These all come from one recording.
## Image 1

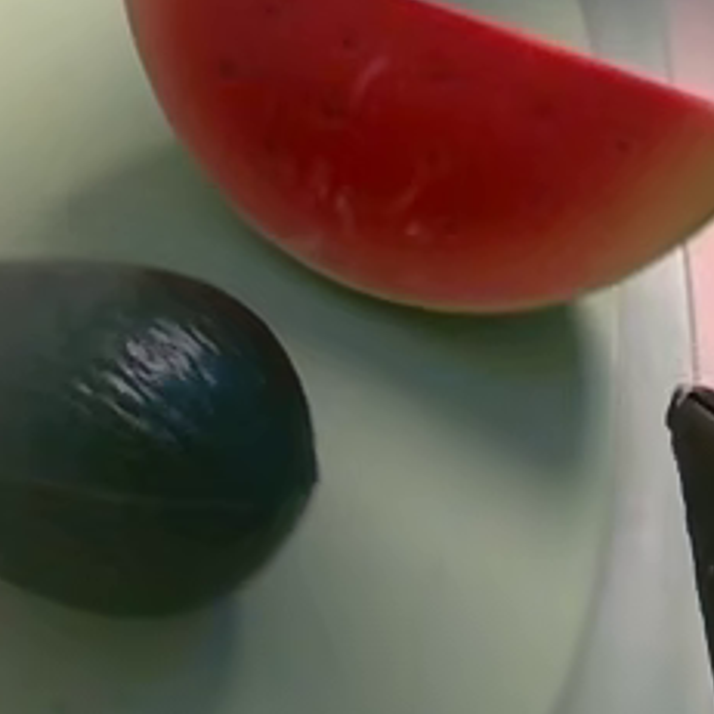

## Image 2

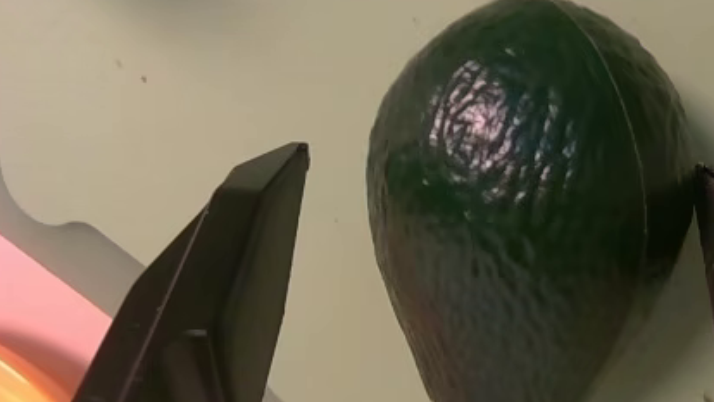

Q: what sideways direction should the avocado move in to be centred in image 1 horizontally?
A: Right.
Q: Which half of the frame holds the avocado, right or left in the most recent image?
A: Right.
